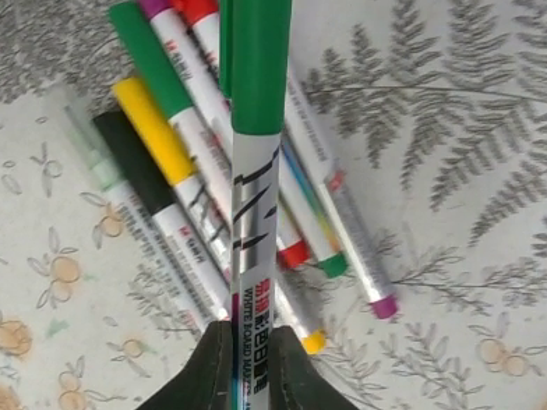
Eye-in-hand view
> If you measured from the camera, would the point at <256, 103> or the point at <109, 353> be closer?
The point at <256, 103>, it seems.
> Along the viewing direction, how far away is the point at <173, 392>?
9.5 cm or so.
> please estimate depth for the point at <302, 325>
Maybe 22.2 cm.
> How much distance separates the camera from the point at <156, 241>?
Around 23.6 cm.
